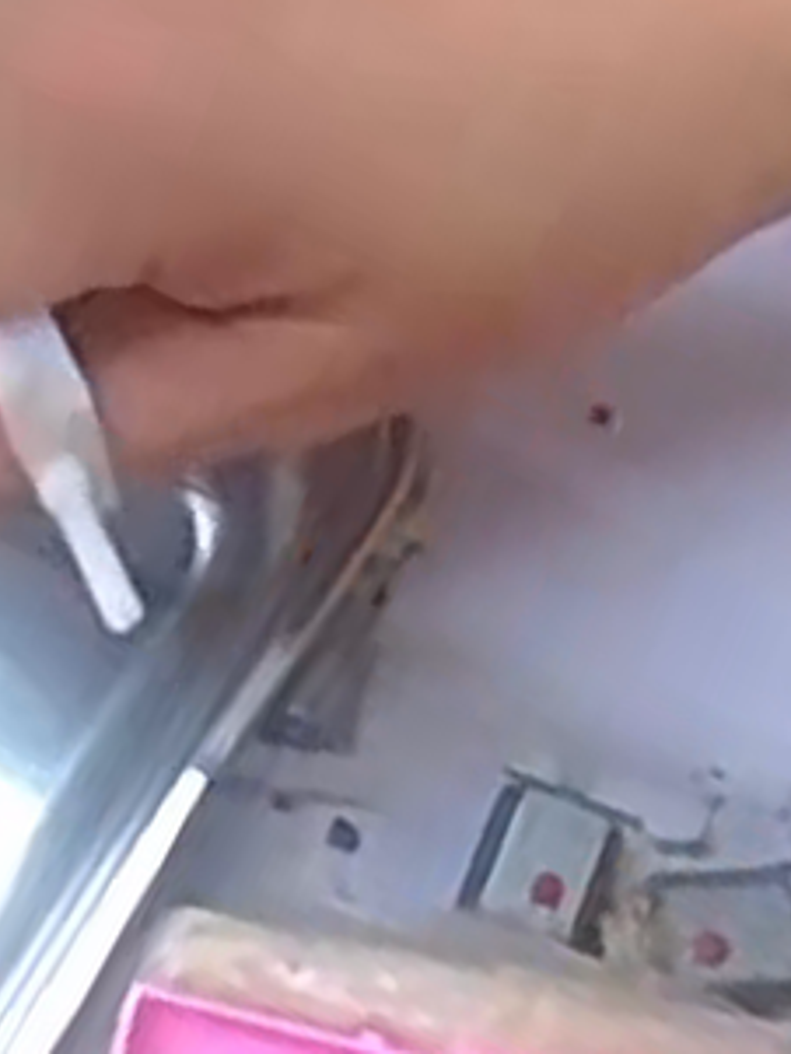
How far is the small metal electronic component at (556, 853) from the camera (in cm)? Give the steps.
Edges: (480, 837), (613, 884)
Real size ~ 2.0 cm
Apparent size = sqrt((613 - 480)**2 + (884 - 837)**2) = 141 px
Focal length ~ 2360 px
Depth = focal length * real size / apparent size = 2360 * 2.0 / 141 = 33.5 cm
